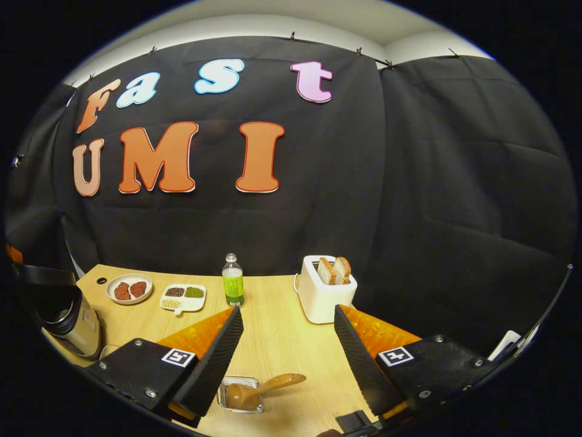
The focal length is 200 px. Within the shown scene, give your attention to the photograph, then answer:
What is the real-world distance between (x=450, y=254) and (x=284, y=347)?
0.670m

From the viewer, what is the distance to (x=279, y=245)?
866 mm

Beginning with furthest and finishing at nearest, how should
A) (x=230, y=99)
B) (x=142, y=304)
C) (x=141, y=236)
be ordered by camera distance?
(x=141, y=236) > (x=230, y=99) > (x=142, y=304)

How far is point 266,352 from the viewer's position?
0.387 meters

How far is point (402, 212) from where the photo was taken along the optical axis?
0.769 m

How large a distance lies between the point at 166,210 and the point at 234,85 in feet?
2.211

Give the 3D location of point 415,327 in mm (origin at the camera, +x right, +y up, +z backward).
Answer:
(545, -529, -584)

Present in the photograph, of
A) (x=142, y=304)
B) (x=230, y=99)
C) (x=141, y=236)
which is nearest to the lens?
(x=142, y=304)

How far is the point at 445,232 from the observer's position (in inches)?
22.18

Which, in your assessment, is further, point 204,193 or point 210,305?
point 204,193

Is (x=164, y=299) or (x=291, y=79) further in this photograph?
(x=291, y=79)

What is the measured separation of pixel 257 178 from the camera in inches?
29.70

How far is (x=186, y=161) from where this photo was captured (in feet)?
2.181

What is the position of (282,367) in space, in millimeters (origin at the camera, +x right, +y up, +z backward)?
(-20, -408, -338)

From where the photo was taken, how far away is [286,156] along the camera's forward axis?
74.9 centimetres

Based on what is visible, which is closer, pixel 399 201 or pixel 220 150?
pixel 220 150

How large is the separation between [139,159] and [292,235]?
797 mm

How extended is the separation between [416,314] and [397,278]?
0.217 metres

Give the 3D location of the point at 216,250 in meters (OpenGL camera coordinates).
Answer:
(-0.333, -0.160, -0.811)

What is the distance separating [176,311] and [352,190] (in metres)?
0.898

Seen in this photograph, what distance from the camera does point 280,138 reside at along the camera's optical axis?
720 millimetres

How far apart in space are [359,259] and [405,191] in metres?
0.473

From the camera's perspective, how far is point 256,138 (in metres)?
0.699
